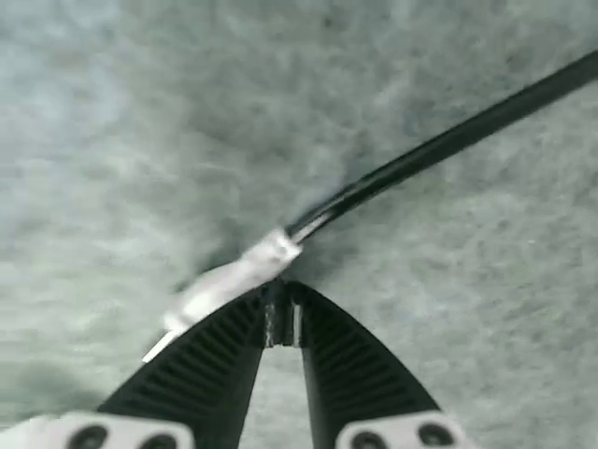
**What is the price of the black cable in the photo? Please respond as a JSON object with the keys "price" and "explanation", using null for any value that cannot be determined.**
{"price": null, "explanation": "The price of the cable cannot be determined from the photo."}

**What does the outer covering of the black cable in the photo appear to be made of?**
Plastic or rubber

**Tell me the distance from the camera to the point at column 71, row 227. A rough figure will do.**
~110 millimetres.

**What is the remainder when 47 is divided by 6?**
The remainder when 47 is divided by 6 is 5.

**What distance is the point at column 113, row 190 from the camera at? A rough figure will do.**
~103 millimetres.

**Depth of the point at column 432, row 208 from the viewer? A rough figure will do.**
~107 millimetres.

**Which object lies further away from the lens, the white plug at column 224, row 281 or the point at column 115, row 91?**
The white plug at column 224, row 281.

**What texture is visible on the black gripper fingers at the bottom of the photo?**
The fingers have a series of parallel ridges along them.

